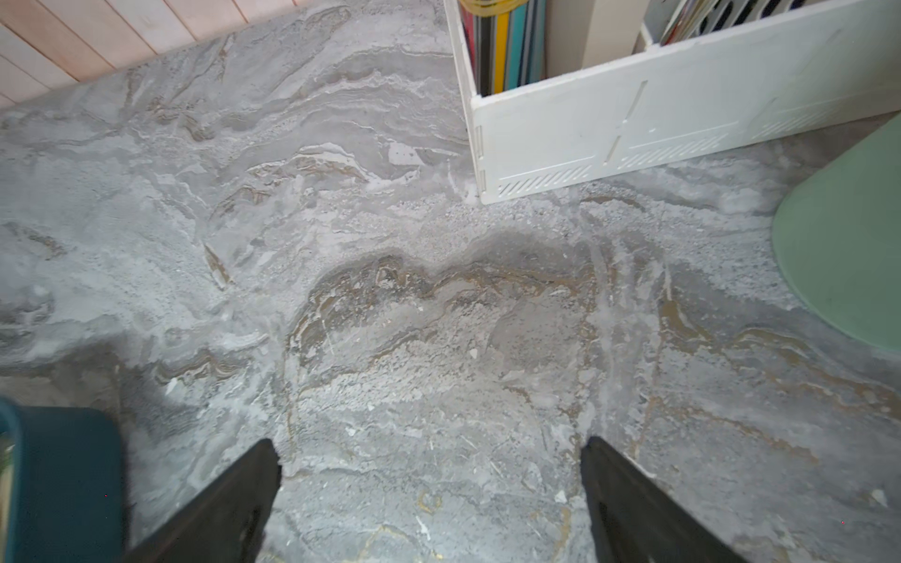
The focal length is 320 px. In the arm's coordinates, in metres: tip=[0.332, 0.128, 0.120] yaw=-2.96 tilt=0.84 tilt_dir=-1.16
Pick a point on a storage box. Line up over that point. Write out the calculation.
Storage box: at (799, 71)
Spot straight below the gripper: (477, 429)
Gap right in the image ≈ 0.171 m
Gap up in the image ≈ 0.159 m
Image right, in the arm's axes = (cos(yaw), sin(yaw)) = (cos(-2.96), sin(-2.96)) = (-0.984, -0.181)
Image up, in the arm's axes = (-sin(yaw), cos(yaw)) = (0.181, -0.984)
Move = gap right × image right + gap up × image up = 0.171 × (-0.984, -0.181) + 0.159 × (0.181, -0.984) = (-0.139, -0.187) m
Target = tip + move = (0.332, 0.128) + (-0.139, -0.187) = (0.193, -0.059) m
Distance to move = √((-0.139)² + (-0.187)²) = 0.233 m
Already lined up (within 0.02 m)? 0.233 ≥ 0.02, so no
